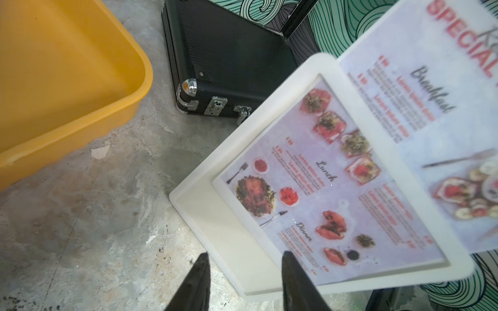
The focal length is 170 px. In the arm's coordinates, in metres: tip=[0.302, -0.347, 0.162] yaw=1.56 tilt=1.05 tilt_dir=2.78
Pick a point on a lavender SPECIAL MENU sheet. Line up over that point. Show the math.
Lavender SPECIAL MENU sheet: pixel (310, 183)
Where the gripper would land: (179, 256)
Gap right in the image: about 0.055 m
Gap up in the image: about 0.049 m
Image right, in the arm's axes = (cos(yaw), sin(yaw)) = (cos(1.56), sin(1.56)) = (0.011, 1.000)
Image up, in the arm's axes = (-sin(yaw), cos(yaw)) = (-1.000, 0.011)
Move = gap right * image right + gap up * image up = 0.055 * (0.011, 1.000) + 0.049 * (-1.000, 0.011) = (-0.048, 0.056) m
Goal = tip + move = (0.302, -0.347) + (-0.048, 0.056) = (0.254, -0.291) m
Length of the move = sqrt((-0.048)^2 + 0.056^2) = 0.074 m
Lined up to begin with (within 0.02 m)? 0.074 >= 0.02, so no
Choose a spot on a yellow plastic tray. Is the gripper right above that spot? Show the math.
Yellow plastic tray: pixel (76, 68)
Where the gripper would land: (179, 256)
Gap right in the image: about -0.164 m
Gap up in the image: about 0.201 m
Image right, in the arm's axes = (cos(yaw), sin(yaw)) = (cos(1.56), sin(1.56)) = (0.011, 1.000)
Image up, in the arm's axes = (-sin(yaw), cos(yaw)) = (-1.000, 0.011)
Move = gap right * image right + gap up * image up = -0.164 * (0.011, 1.000) + 0.201 * (-1.000, 0.011) = (-0.203, -0.162) m
Goal = tip + move = (0.302, -0.347) + (-0.203, -0.162) = (0.099, -0.509) m
Length of the move = sqrt((-0.203)^2 + (-0.162)^2) = 0.260 m
Lined up (within 0.02 m)? 0.260 >= 0.02, so no
